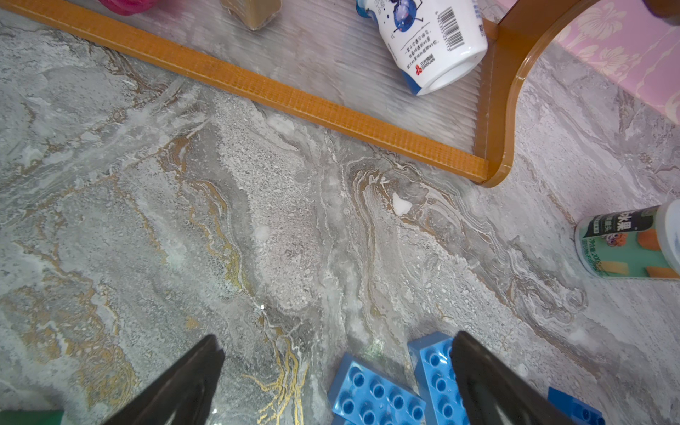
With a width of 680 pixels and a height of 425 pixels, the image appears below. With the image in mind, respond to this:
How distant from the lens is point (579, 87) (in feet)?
1.05

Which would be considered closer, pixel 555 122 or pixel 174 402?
pixel 174 402

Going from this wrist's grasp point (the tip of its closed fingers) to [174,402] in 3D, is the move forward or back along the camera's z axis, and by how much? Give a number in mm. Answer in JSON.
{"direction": "back", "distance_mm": 26}

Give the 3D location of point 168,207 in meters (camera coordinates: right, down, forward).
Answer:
(-0.128, -0.001, 0.179)

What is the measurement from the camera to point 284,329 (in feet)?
0.59

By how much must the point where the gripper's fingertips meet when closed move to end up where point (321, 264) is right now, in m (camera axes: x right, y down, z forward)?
(-0.013, -0.008, 0.101)

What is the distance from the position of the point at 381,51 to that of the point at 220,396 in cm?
31.9

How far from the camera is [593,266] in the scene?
248mm

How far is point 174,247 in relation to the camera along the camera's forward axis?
0.17m

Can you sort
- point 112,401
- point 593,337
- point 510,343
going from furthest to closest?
1. point 593,337
2. point 510,343
3. point 112,401

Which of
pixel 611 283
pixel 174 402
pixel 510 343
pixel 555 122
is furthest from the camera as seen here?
pixel 555 122

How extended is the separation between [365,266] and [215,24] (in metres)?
0.25

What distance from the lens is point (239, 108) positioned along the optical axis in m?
0.21

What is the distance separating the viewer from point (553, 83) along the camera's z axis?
1.022 feet

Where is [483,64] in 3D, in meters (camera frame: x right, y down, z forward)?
(0.170, -0.157, 0.276)

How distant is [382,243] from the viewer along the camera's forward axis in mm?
211

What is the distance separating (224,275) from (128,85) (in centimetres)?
16.4

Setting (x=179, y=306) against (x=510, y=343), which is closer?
(x=179, y=306)

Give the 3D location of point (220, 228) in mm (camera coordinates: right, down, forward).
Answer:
(-91, 14, 184)

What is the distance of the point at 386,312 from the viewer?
7.84 inches

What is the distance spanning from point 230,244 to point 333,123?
0.412 feet

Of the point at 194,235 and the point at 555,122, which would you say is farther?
the point at 555,122

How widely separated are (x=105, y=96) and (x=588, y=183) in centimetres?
49.7

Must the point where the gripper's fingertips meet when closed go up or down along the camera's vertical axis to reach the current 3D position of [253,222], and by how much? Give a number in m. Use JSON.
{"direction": "up", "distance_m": 0.040}

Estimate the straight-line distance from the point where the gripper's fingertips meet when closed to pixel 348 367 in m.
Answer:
0.09

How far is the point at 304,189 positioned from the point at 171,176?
0.335 ft

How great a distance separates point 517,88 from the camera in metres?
0.23
